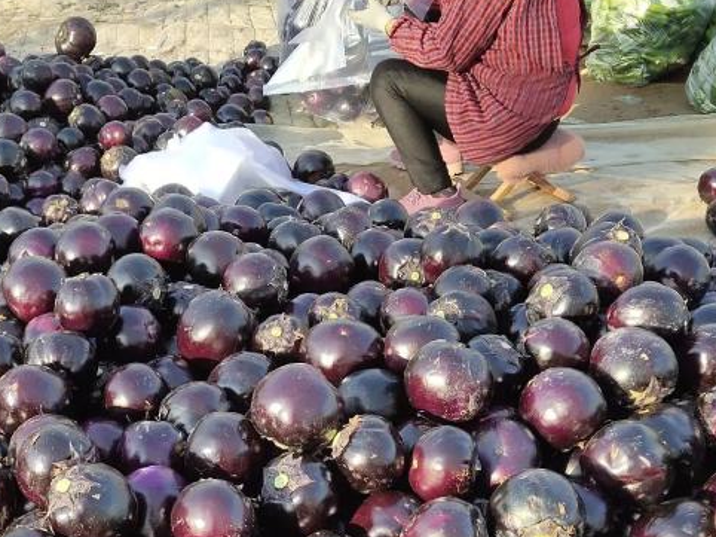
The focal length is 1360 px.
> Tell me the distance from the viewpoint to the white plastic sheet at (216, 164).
Approx. 10.6 ft
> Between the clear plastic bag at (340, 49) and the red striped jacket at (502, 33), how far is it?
Approx. 2.6 ft
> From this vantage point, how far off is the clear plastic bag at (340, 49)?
Approx. 13.3 ft
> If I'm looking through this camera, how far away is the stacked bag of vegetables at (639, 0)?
Approx. 14.4 ft
